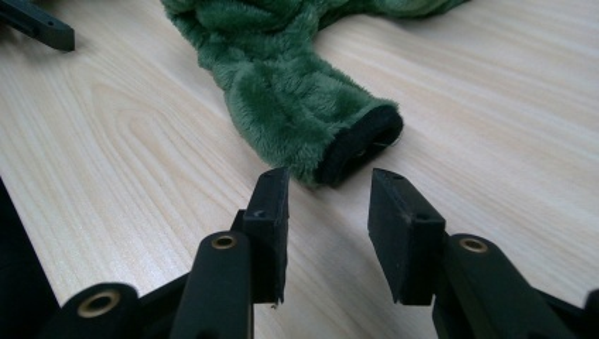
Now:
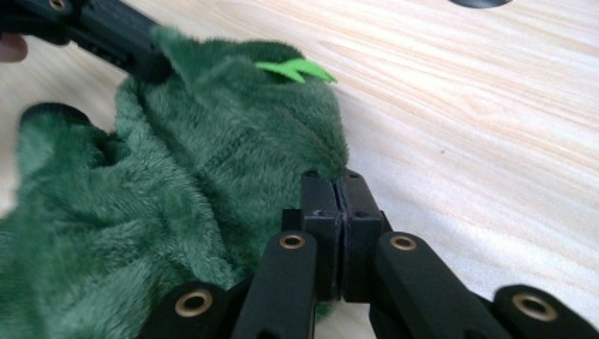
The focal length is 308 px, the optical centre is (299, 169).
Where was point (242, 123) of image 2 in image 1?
out of view
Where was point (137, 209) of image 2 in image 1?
out of view
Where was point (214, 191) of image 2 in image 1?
out of view
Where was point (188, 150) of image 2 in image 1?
out of view
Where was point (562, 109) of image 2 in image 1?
out of view
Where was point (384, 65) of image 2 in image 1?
out of view
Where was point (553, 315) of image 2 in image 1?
on the gripper
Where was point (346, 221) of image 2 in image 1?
on the gripper
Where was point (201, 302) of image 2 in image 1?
on the gripper
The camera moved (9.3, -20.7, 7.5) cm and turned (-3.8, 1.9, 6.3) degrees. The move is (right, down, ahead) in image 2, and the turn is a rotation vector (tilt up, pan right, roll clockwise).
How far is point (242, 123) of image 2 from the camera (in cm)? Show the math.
In image 1: out of view, so can't triangulate
Depth by eye: about 10.2 cm
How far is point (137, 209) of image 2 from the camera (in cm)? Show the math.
In image 1: out of view, so can't triangulate
Depth by eye: about 9.8 cm
